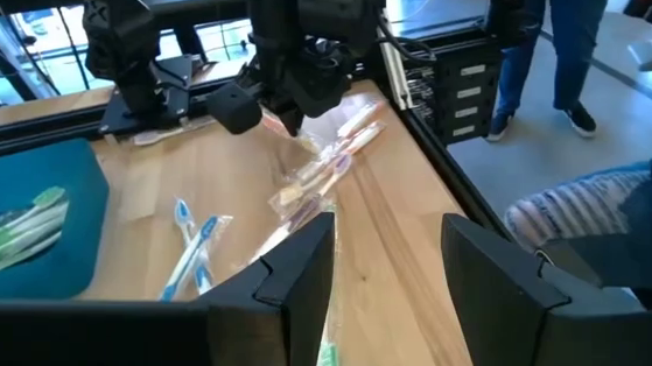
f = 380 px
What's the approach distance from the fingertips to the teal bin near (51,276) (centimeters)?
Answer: Looks like 18.2 centimeters.
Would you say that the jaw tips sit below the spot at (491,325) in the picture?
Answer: No.
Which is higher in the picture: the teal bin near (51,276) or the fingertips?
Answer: In the picture, the fingertips appear higher than the teal bin near (51,276).
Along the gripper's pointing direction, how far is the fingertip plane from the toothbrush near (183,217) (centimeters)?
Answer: 27.3 centimeters in the pointing direction.
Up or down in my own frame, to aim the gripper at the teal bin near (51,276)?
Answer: Shift down.
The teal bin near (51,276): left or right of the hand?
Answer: Left, no doubt.
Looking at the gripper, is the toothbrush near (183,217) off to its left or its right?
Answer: Left, as far as I can tell.
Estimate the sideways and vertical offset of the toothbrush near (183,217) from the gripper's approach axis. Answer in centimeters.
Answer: It's 19.7 centimeters left and 14.2 centimeters down.
